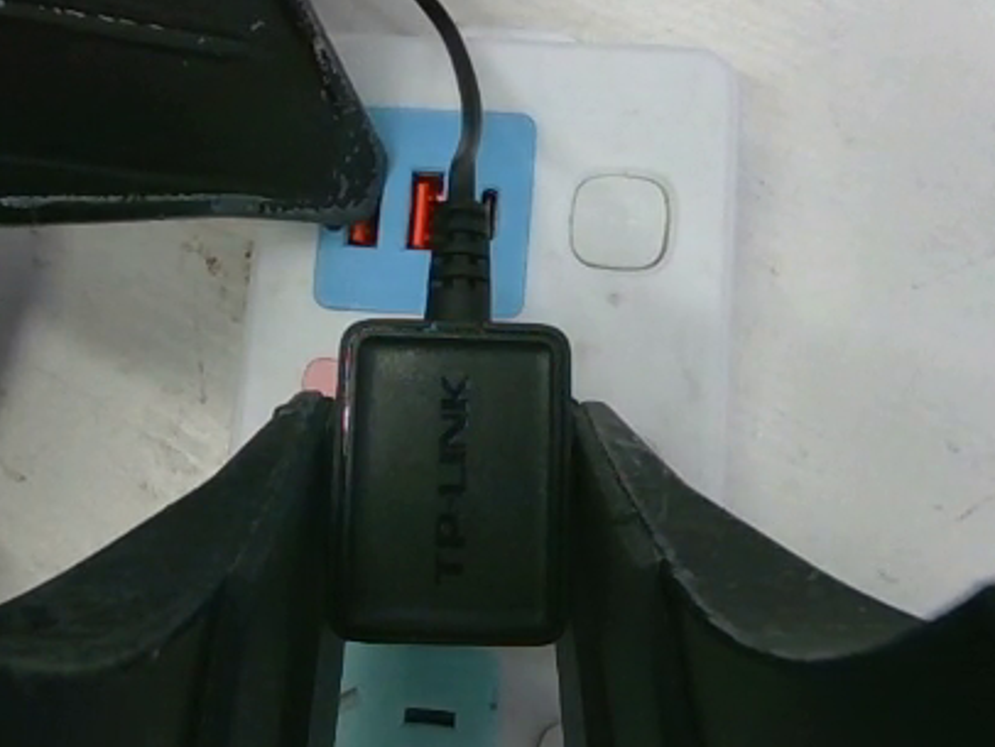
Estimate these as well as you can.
Sorting by position in the frame with the lowest in the image listed first, which of the black plug @ column 452, row 459 or the power strip @ column 626, row 209 comes first?
Answer:
The black plug.
Keeping the black plug @ column 452, row 459 visible while masking the power strip @ column 626, row 209, from which side of the image should a card slide in: right or left?
Answer:
Right.
Sorting the black plug @ column 452, row 459 and the power strip @ column 626, row 209 by pixel x in ascending order, which comes first, the black plug @ column 452, row 459 or the power strip @ column 626, row 209?
Answer:
The black plug.
